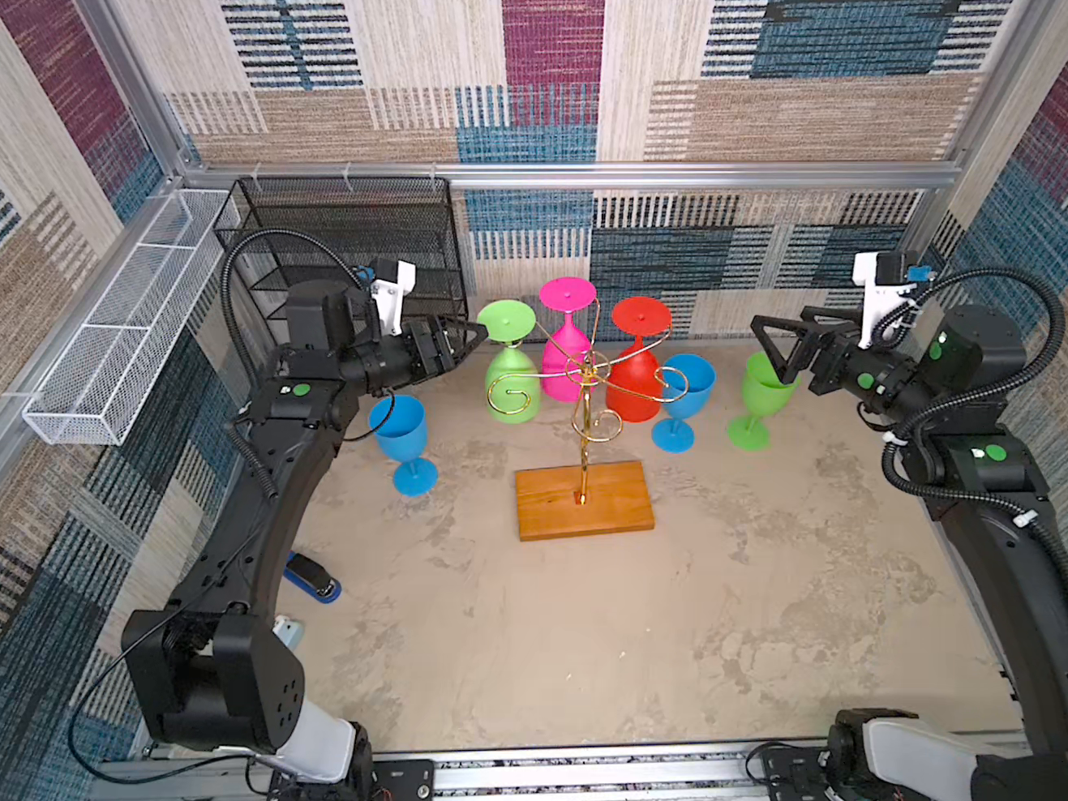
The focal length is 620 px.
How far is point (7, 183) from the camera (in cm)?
65.3
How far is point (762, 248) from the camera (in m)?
1.111
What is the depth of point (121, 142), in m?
0.836
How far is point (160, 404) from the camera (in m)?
0.909
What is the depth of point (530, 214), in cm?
104.5
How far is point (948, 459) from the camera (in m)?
0.508
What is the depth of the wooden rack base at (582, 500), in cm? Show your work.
Physical span ≈ 22.0 cm
Endpoints: (514, 506), (649, 493)
Span in pixels = √((649 − 514)² + (506 − 493)²) = 136 px
Distance = focal length × physical span ÷ span in pixels = 620 × 22.0 ÷ 136 = 100.3 cm
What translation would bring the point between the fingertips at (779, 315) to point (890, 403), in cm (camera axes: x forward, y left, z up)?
-9.1, -7.3, -9.8
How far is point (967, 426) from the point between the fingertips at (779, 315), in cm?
21.9
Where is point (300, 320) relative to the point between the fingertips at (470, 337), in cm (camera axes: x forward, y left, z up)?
-17.7, 14.0, -0.4
